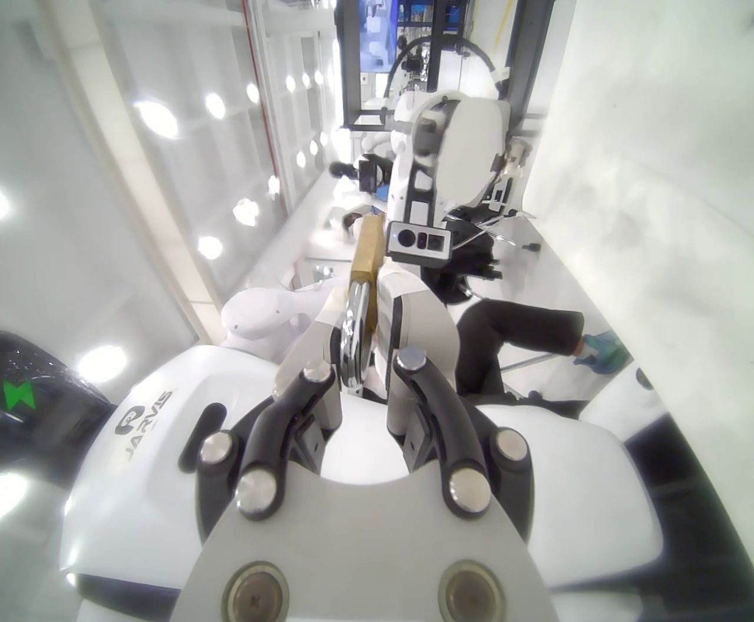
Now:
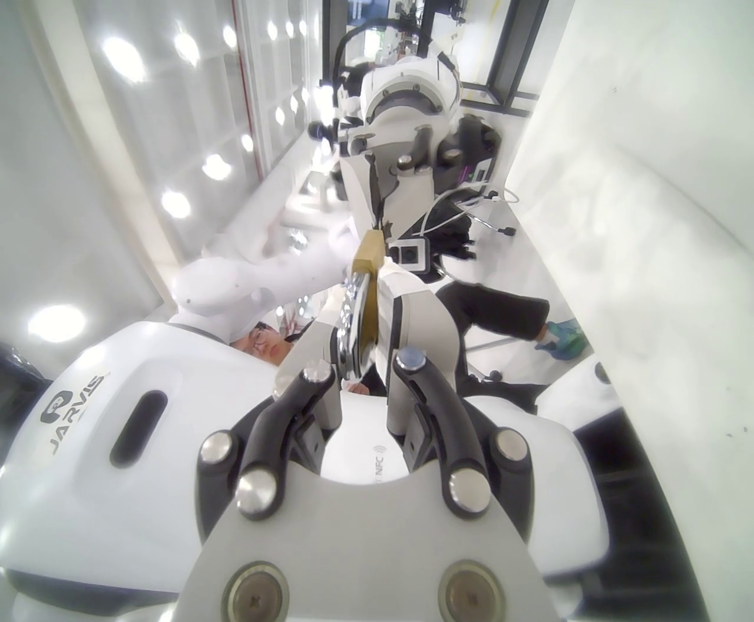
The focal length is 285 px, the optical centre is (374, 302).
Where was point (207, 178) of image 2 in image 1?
[237, 221]
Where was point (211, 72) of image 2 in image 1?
[238, 126]
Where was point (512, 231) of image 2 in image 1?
[537, 246]
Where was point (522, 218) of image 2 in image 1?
[543, 229]
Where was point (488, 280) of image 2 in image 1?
[516, 297]
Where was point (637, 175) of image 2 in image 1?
[646, 177]
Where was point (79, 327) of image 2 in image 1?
[121, 366]
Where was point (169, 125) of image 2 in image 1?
[203, 176]
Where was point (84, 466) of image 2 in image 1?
[155, 472]
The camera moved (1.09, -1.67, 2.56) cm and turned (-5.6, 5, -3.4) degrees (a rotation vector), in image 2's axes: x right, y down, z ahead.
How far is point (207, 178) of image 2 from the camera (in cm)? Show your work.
In image 1: (237, 221)
Lens distortion: small
With the camera's turn undone = (237, 221) rotated by (5.6, -5, 3.4) degrees = (206, 176)
Parallax in y = 176 - 178 = -2 px, too small to triangulate
Estimated depth: about 427.1 cm
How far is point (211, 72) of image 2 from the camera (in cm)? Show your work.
In image 1: (238, 126)
Lens distortion: too large to triangulate
Estimated depth: about 386.1 cm
